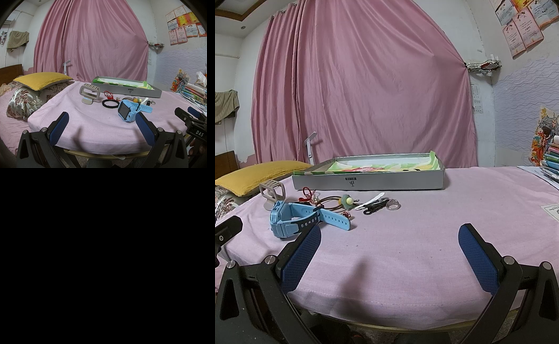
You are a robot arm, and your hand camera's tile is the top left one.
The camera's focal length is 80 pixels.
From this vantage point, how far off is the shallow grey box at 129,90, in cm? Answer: 31.7 cm
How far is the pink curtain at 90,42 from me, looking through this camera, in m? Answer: 1.219 m
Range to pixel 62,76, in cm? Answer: 78.0 cm
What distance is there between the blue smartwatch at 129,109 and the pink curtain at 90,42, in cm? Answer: 140.2 cm
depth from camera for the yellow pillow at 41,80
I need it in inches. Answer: 18.0 in
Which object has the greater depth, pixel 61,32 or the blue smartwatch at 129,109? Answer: Pixel 61,32
